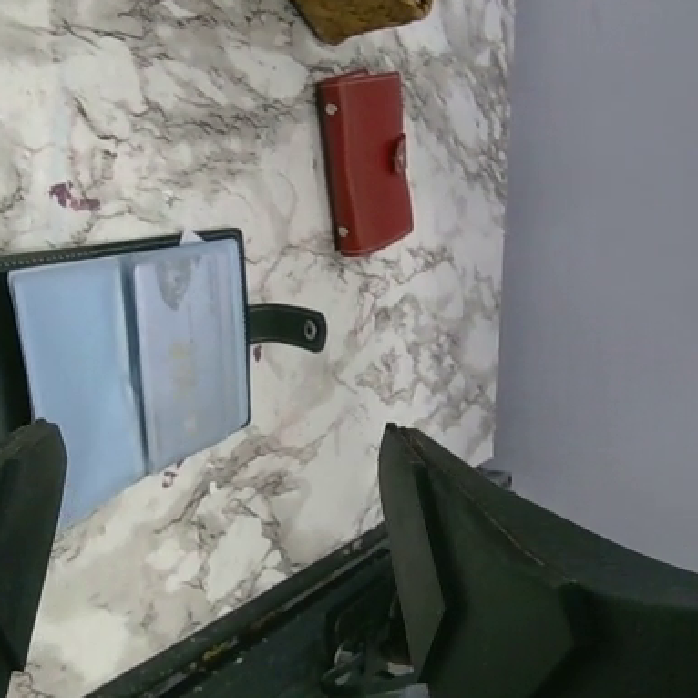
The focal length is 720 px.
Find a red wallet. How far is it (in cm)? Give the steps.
Location: (361, 106)
Edge pixels: (357, 72), (374, 249)
Size in the image = sqrt((374 - 357)^2 + (249 - 72)^2) = 178 px
Real size ≈ 10.6 cm
Distance = focal length * real size / size in the image = 720 * 10.6 / 178 = 42.9 cm
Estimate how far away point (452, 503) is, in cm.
10.3
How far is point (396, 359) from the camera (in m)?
0.543
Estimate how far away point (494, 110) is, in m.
0.698
